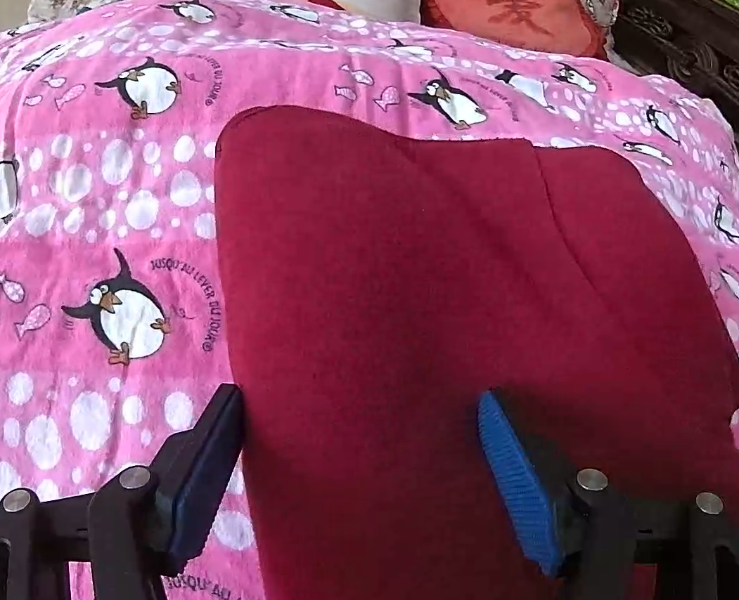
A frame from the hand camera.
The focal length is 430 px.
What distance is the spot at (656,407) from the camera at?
11.0 cm
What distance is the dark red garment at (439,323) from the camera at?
12.0 cm
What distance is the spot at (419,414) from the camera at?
10.6 cm
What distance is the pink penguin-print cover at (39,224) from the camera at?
17.6 cm
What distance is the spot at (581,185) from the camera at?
15.8 cm
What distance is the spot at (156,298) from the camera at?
17.9 cm
